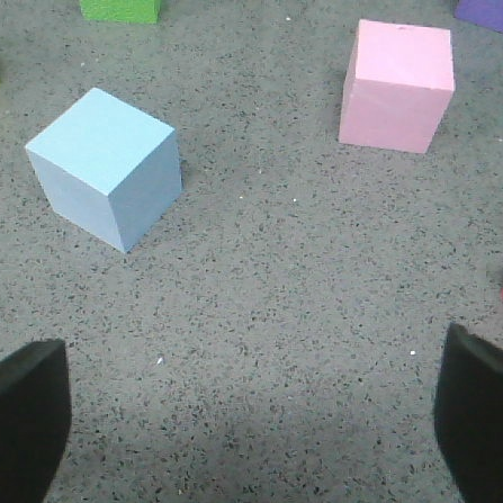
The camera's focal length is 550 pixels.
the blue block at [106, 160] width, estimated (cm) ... 8
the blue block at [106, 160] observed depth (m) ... 0.30
